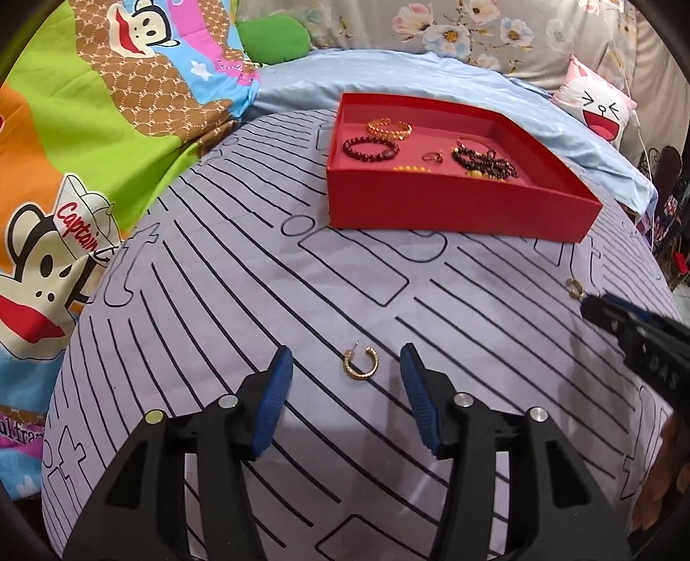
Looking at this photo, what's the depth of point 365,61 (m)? 0.671 m
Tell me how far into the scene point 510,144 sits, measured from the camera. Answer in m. 0.283 m
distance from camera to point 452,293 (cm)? 15.6 cm
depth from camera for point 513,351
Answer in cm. 13.0 cm
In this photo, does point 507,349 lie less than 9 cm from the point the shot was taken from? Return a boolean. false
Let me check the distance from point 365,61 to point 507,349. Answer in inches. 37.4 in
